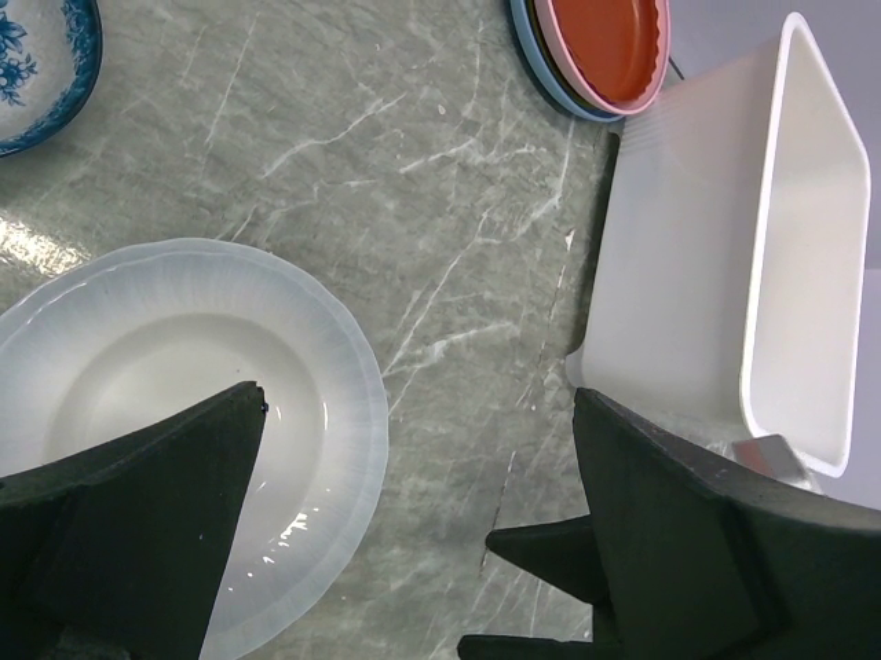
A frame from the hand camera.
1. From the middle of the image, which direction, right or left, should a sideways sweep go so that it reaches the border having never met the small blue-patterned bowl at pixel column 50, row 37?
right
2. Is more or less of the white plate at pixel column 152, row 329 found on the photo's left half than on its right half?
more
